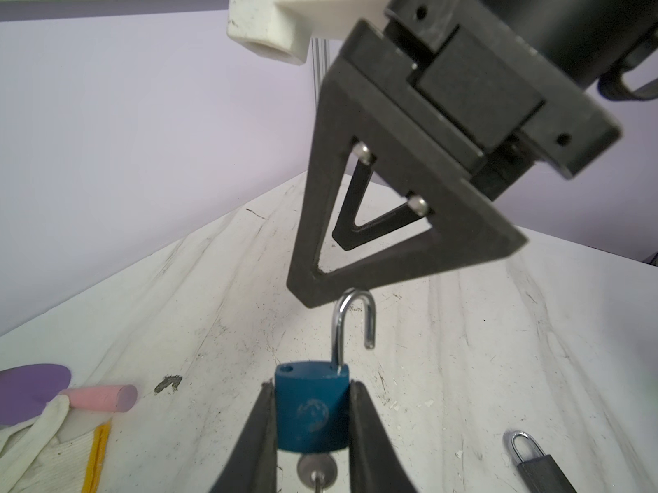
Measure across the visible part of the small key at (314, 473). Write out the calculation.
Actual span ~ 1.3 cm
Edges: (297, 473), (337, 473)
Apparent span = 337 - 297 = 40 px
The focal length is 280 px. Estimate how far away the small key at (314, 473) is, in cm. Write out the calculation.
Distance = focal length * actual span / apparent span = 280 * 1.3 / 40 = 9.1 cm
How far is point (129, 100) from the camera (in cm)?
46.0
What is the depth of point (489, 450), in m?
0.266
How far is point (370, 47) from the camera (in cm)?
7.0
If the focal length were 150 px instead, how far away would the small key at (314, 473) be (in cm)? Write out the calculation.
Distance = focal length * actual span / apparent span = 150 * 1.3 / 40 = 4.9 cm
